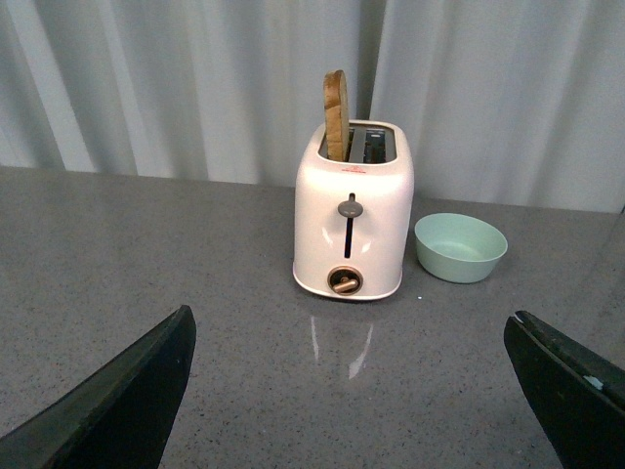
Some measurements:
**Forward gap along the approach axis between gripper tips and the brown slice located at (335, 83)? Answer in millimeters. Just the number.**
366

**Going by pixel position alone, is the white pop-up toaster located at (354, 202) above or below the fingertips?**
above

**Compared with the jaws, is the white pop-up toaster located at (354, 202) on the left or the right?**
right

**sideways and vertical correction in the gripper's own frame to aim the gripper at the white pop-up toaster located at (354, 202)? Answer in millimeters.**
32 right and 83 down

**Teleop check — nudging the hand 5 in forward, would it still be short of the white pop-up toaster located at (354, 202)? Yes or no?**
yes

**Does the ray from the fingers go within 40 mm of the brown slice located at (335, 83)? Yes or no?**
yes

